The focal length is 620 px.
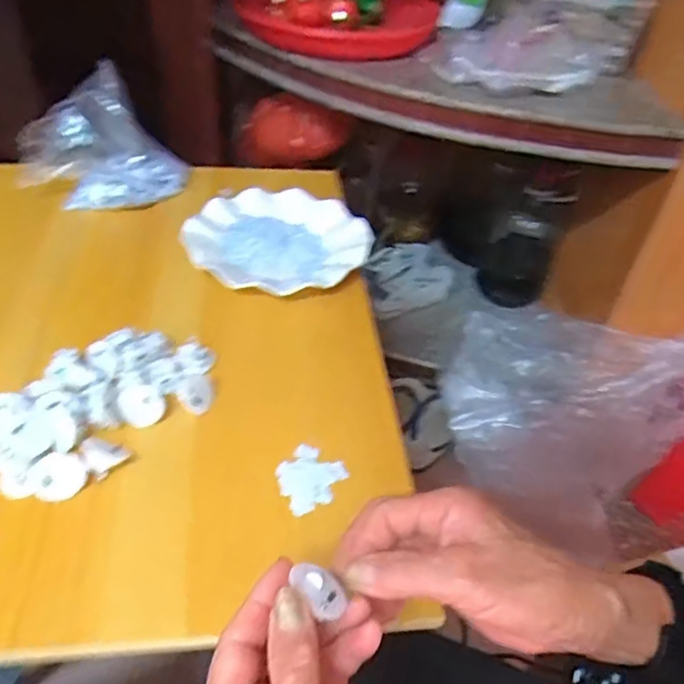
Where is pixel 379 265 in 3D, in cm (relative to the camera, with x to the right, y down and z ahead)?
(8.6, -17.3, 141.2)

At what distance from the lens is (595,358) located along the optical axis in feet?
3.720

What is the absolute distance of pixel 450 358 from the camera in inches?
50.42

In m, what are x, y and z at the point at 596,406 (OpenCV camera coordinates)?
(0.431, 0.109, 1.045)

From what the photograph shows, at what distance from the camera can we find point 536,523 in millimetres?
1087

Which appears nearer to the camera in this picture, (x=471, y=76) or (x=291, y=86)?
(x=471, y=76)

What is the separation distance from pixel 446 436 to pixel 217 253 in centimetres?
64.2

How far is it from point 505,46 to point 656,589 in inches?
32.51

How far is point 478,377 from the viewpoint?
121.3 centimetres

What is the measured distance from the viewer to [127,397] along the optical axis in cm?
46.7

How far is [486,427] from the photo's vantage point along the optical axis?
1.113m

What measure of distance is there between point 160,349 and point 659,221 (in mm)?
842

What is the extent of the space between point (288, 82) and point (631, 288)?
713mm

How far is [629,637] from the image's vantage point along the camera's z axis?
0.995ft

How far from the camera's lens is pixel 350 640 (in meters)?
0.301

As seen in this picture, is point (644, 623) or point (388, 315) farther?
point (388, 315)

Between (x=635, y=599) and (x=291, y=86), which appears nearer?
(x=635, y=599)

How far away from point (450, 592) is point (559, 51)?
34.83 inches

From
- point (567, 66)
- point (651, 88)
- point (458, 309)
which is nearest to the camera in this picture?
point (567, 66)

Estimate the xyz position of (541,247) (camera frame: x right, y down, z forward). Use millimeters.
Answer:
(445, -210, 1388)

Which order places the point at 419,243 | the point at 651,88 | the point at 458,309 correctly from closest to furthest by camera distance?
1. the point at 651,88
2. the point at 458,309
3. the point at 419,243

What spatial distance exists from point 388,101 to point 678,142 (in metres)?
0.438

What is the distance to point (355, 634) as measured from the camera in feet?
0.989
